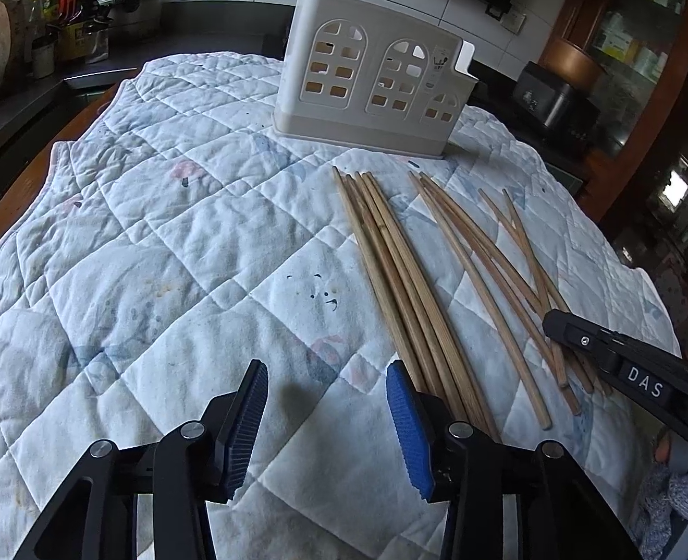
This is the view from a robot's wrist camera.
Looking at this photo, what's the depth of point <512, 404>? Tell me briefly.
Point <512, 404> appears at a camera distance of 15.8 cm.
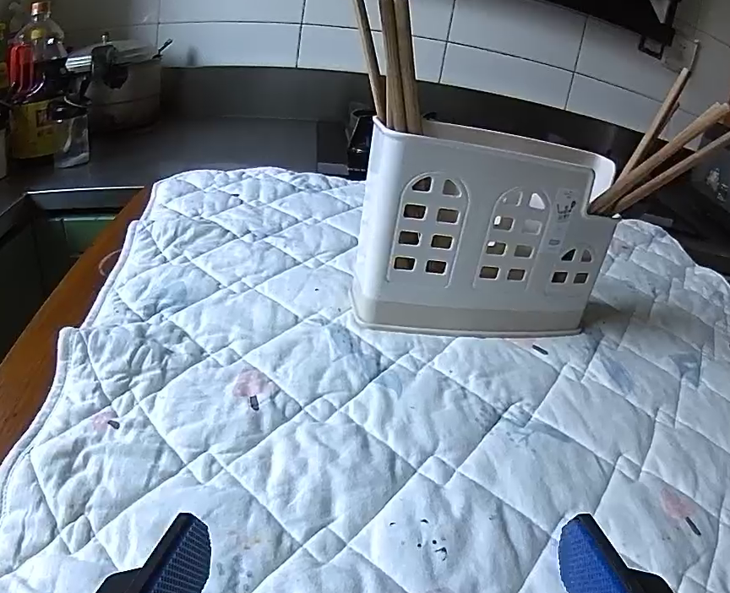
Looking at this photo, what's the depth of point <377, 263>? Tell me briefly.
Point <377, 263> appears at a camera distance of 35.9 cm.
